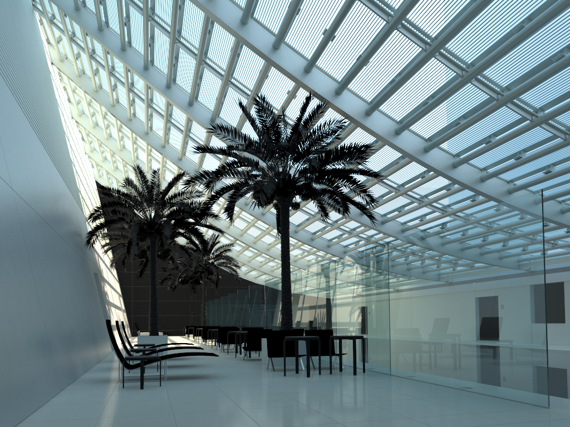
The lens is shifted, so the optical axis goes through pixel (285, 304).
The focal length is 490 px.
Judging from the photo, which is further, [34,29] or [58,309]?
[34,29]

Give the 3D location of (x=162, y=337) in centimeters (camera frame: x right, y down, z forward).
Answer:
(-420, 115, 1669)

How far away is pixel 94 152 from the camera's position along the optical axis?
34.0 meters

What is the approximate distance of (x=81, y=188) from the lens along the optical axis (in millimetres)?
22547

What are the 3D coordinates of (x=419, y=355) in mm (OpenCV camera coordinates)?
(2372, 912, 8527)

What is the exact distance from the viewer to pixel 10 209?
283 inches

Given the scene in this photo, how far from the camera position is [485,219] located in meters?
6.88

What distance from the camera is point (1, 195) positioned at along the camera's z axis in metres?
6.81

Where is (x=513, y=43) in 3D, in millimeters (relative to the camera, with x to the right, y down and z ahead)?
(4161, -4742, 8838)

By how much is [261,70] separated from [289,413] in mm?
11010

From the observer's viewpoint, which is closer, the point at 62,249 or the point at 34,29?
the point at 62,249

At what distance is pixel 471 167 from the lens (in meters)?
13.6

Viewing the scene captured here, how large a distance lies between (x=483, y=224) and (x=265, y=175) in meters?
5.51

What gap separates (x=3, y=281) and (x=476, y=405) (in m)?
6.00

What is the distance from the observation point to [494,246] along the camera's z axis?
6691 millimetres

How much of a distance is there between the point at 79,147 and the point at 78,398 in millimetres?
25727

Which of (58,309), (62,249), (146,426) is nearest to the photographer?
(146,426)

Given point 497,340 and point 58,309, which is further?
point 58,309

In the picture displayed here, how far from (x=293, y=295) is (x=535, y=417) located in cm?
1017

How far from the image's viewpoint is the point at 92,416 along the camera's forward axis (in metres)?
5.63

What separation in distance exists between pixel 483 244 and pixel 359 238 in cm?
1596

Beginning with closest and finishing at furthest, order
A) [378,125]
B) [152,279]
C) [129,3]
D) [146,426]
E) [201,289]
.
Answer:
[146,426] → [378,125] → [129,3] → [152,279] → [201,289]

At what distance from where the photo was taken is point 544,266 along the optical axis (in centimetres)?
586
